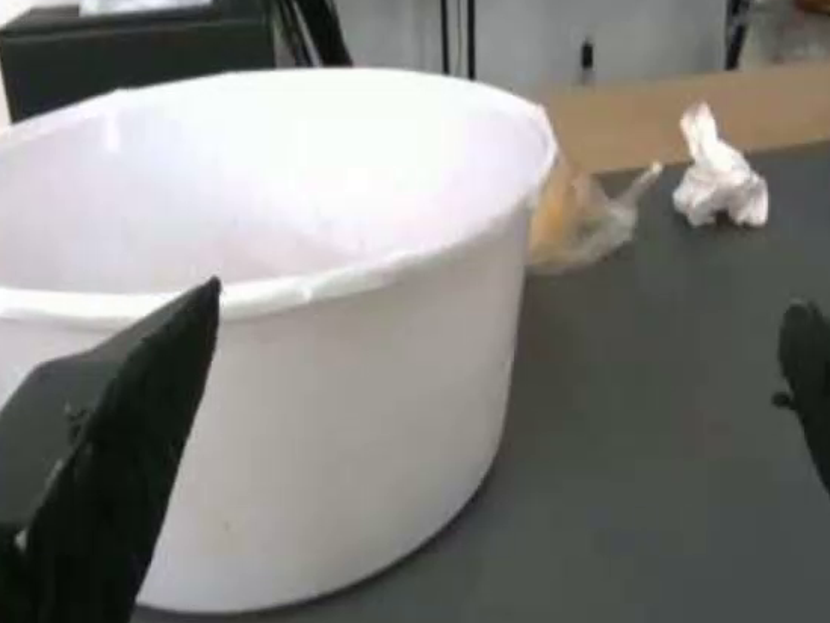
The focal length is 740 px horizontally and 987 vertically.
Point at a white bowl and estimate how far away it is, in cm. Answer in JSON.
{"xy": [353, 201], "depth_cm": 36.2}
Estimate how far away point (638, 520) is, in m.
0.261
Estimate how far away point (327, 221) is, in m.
0.366
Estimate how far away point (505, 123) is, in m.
0.302
